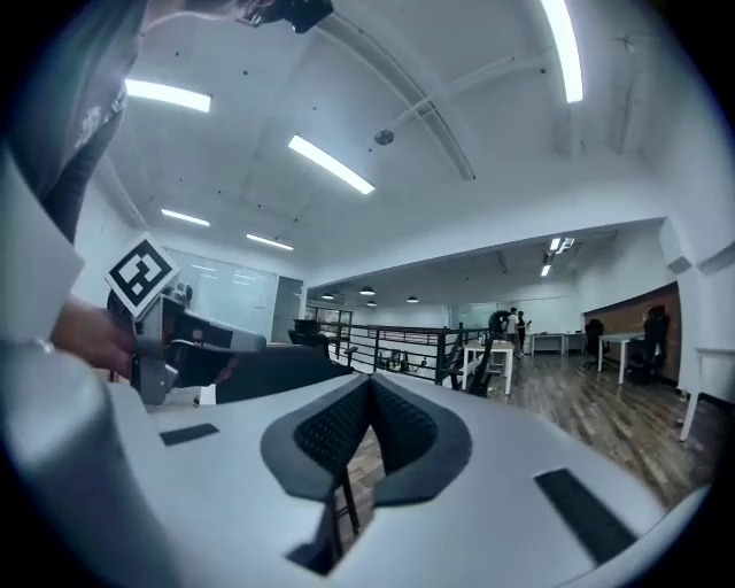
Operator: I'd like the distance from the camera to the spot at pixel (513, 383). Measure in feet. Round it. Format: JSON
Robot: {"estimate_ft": 8}
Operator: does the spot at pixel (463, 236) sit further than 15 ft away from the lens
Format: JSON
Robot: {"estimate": false}
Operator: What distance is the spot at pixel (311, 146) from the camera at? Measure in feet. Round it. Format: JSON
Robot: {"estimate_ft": 5}
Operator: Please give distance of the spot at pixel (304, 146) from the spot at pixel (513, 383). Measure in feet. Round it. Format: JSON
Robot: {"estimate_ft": 16}
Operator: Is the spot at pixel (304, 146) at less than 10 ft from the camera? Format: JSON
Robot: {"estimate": true}
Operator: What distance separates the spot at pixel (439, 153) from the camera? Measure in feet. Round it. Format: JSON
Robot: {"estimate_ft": 7}
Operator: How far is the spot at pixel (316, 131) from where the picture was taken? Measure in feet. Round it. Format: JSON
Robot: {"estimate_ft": 7}
